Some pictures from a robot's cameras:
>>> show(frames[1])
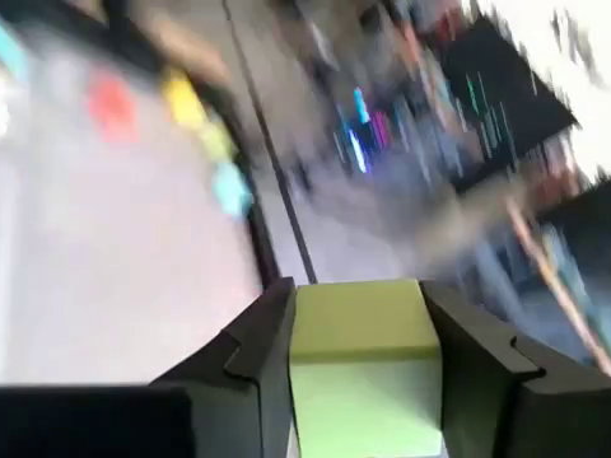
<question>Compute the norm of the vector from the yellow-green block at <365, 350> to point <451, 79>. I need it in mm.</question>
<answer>about 3288 mm</answer>
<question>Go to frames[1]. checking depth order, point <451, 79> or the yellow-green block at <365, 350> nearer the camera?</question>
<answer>the yellow-green block at <365, 350></answer>
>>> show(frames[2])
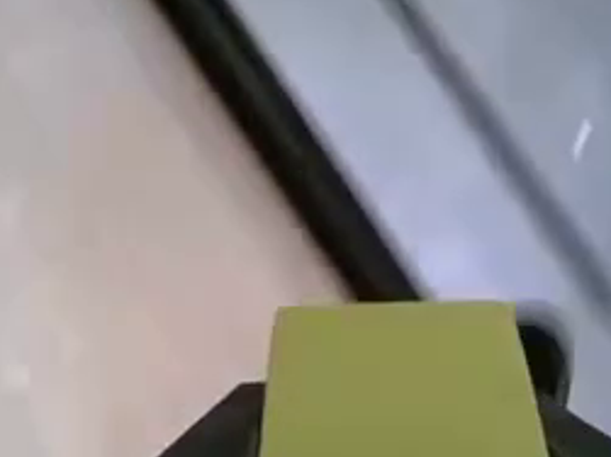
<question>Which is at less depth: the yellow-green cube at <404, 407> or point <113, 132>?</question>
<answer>the yellow-green cube at <404, 407></answer>
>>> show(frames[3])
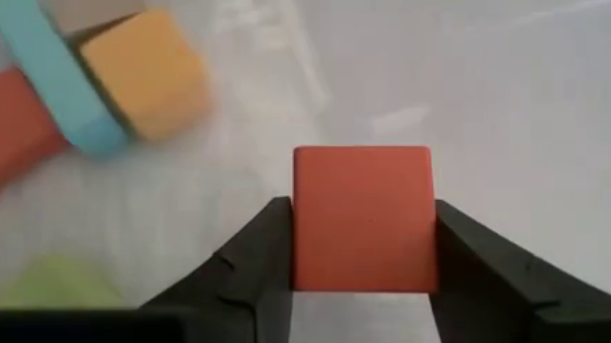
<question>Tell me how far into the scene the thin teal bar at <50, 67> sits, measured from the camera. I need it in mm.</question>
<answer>about 144 mm</answer>
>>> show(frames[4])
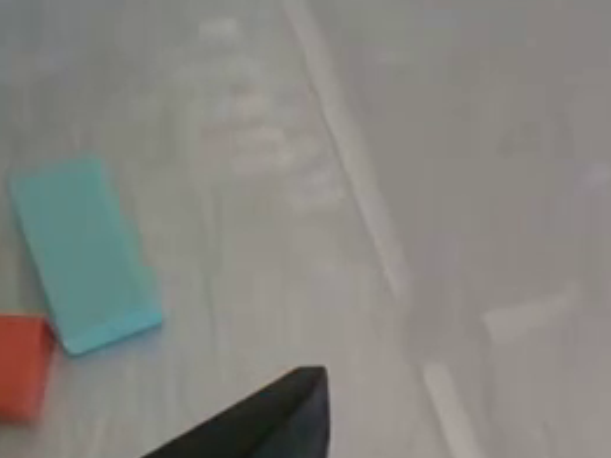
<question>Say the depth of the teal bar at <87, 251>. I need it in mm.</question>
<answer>about 259 mm</answer>
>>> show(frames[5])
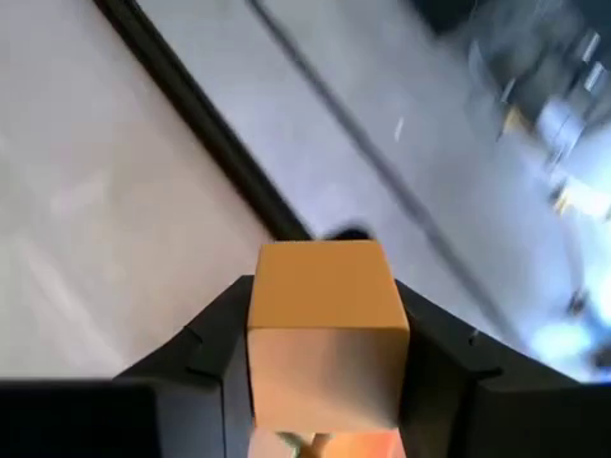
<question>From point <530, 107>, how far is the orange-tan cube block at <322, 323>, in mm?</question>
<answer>about 3146 mm</answer>
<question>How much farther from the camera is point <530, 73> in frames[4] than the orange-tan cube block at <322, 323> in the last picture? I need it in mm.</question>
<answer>233 mm</answer>
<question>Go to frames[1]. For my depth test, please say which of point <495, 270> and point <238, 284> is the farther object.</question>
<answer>point <495, 270></answer>
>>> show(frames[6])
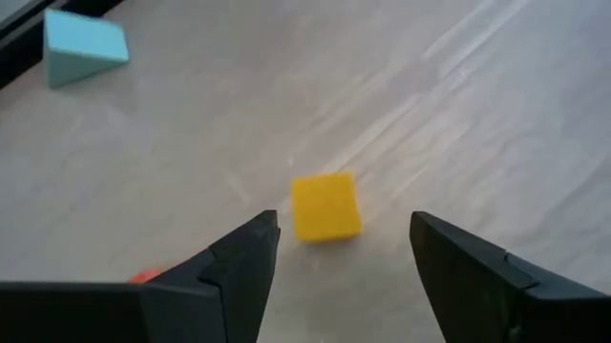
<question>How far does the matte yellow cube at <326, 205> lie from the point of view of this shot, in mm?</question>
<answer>about 149 mm</answer>
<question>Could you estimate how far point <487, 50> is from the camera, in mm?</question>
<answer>about 182 mm</answer>
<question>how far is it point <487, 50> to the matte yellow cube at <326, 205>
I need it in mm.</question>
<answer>about 136 mm</answer>
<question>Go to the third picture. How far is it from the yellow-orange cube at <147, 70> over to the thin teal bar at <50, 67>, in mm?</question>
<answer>about 32 mm</answer>
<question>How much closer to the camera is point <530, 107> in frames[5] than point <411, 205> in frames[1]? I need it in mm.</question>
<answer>610 mm</answer>
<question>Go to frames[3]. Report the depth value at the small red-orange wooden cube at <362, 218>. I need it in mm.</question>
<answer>about 92 mm</answer>
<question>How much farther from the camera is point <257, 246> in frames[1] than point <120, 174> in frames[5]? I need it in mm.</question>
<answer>253 mm</answer>
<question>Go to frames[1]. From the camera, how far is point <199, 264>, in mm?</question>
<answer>about 457 mm</answer>
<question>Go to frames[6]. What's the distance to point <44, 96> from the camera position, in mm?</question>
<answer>about 206 mm</answer>
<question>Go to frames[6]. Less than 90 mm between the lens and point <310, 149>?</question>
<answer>nope</answer>
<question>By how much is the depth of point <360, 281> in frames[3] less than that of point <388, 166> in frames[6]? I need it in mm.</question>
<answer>84 mm</answer>
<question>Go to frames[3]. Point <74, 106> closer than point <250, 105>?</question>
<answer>yep</answer>
